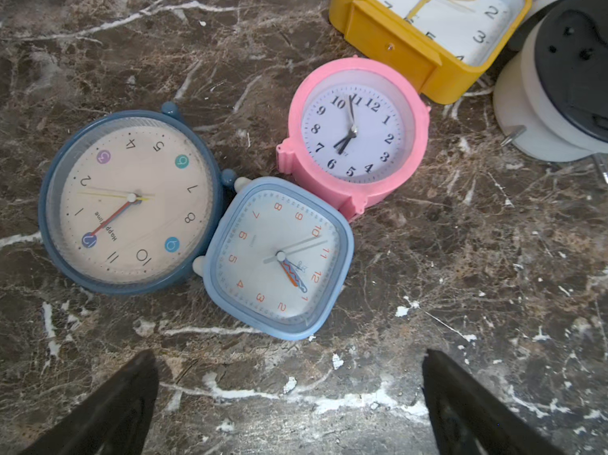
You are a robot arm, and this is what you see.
[INFO] lateral gap from the gripper to the light blue square clock at 277,259: 0.008 m left.
[INFO] left or right from the fingertips to the dark blue round clock at 128,203: Left.
[INFO] jaw tips to the dark blue round clock at 128,203 forward along the tool axis: 0.112 m.
